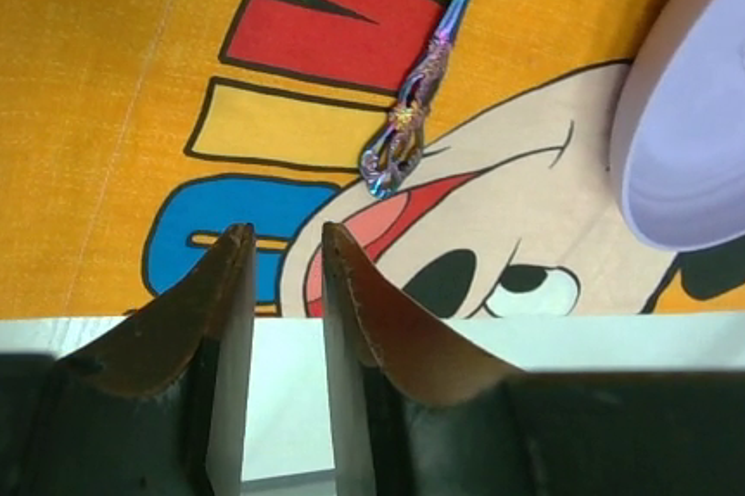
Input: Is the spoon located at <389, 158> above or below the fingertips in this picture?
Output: above
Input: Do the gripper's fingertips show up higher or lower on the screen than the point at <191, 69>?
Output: lower
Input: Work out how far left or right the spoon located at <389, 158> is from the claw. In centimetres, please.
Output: right: 3.6 centimetres
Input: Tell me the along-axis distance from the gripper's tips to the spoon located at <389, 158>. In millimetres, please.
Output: 71 millimetres
